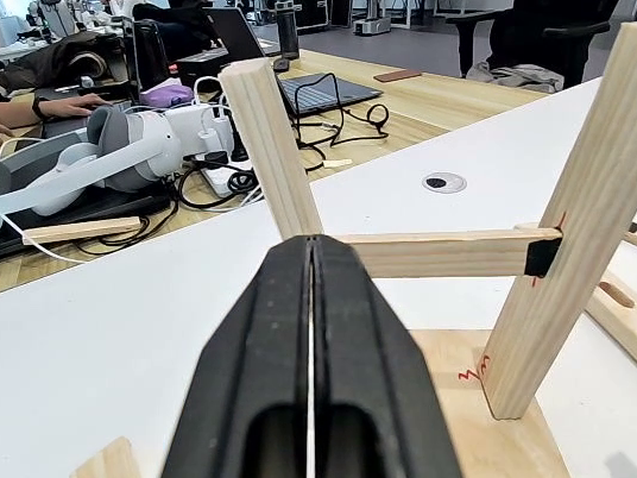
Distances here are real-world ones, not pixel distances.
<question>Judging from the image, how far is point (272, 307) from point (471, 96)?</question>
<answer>91.6 cm</answer>
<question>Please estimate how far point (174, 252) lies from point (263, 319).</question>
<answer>40.8 cm</answer>
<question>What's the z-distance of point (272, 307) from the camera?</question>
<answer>6.8 cm</answer>
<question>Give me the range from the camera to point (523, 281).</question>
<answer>17.8 cm</answer>
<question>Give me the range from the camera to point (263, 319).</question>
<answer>6.6 cm</answer>
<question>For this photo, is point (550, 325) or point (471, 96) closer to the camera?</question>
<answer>Point (550, 325)</answer>
